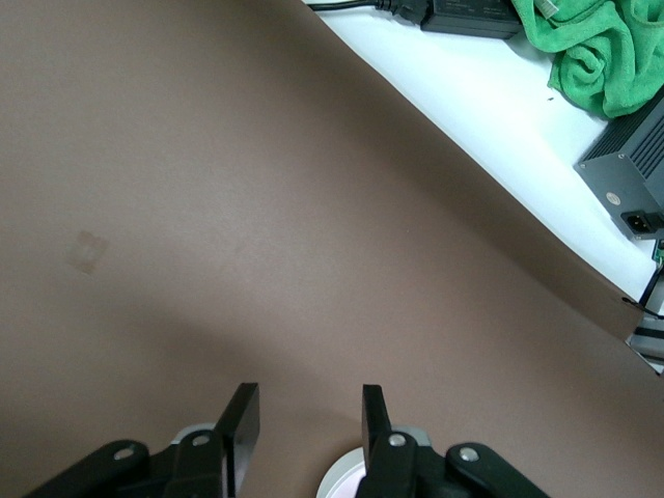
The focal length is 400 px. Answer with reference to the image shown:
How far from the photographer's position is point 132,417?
12.40 inches

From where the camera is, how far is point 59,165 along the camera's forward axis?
308 mm

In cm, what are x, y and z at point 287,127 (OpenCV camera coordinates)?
(-4.2, -11.1, 35.4)

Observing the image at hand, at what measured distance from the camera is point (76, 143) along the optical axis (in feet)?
1.022

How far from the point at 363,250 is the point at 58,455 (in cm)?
29.0

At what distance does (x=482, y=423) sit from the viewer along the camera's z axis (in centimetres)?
39.3

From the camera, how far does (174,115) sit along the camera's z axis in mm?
330

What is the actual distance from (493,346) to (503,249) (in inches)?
3.83

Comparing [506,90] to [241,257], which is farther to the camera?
[506,90]

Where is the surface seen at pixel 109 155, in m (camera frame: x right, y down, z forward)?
(-0.180, -0.078, 0.317)

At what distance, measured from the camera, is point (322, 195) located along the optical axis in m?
0.360

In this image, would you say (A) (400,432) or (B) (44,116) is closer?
(A) (400,432)

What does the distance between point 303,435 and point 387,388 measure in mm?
86

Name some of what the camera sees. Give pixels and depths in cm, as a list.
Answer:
- green cloth (608, 53): 39.3 cm

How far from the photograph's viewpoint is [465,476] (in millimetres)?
100

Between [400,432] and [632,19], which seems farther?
[632,19]

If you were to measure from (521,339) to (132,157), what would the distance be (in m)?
0.398

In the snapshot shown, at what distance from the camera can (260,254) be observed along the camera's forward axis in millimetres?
345
